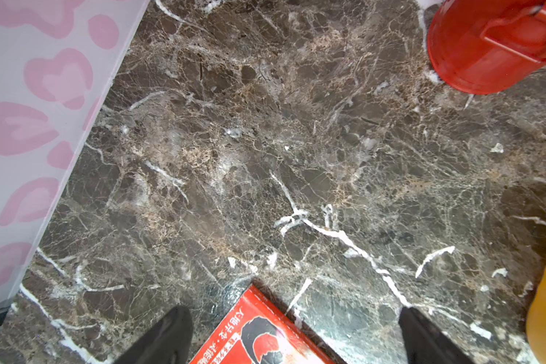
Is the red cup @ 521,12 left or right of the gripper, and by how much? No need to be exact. 12 centimetres to the right.
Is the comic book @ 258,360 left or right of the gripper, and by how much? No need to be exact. 3 centimetres to the left.
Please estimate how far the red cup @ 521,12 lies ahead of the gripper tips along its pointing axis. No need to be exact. 9 centimetres.
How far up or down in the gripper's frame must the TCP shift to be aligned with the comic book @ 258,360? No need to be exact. 14 centimetres down.
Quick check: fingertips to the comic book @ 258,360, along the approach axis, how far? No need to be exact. 6 centimetres.
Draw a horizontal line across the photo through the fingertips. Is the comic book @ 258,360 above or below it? Below.
